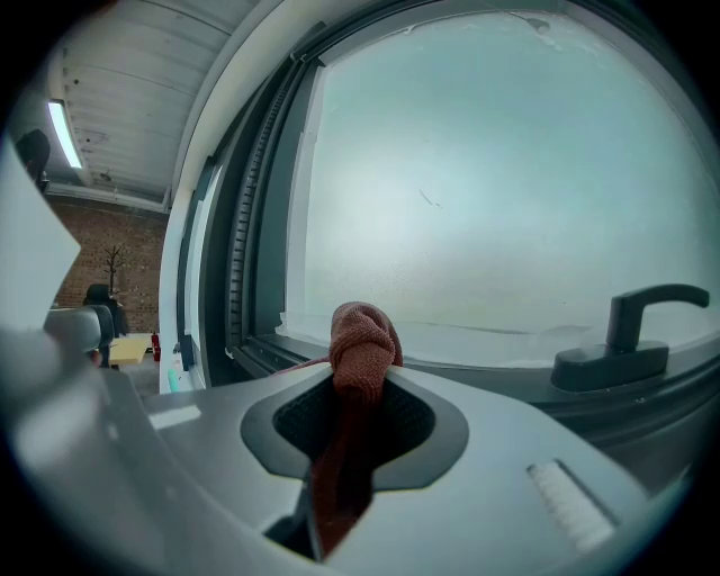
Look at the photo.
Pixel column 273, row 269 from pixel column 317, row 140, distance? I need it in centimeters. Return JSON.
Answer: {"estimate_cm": 25.2}
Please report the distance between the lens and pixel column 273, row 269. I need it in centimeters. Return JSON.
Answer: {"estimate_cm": 24.9}
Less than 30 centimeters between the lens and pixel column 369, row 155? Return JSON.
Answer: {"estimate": true}
